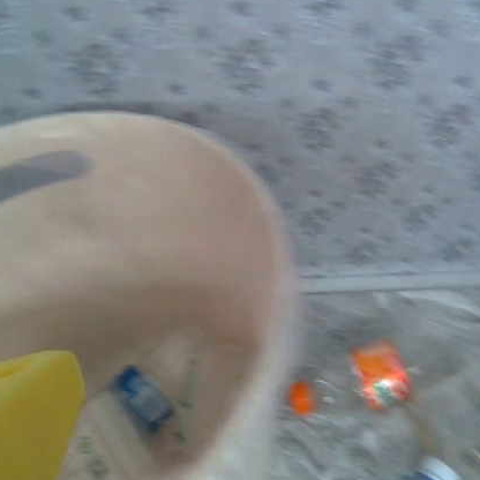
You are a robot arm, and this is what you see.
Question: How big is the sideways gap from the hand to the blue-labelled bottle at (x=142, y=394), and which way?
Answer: Roughly 14.5 centimeters to the left for the blue-labelled bottle at (x=142, y=394).

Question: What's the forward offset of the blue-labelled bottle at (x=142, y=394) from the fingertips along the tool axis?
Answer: Around 23.0 centimeters to go.

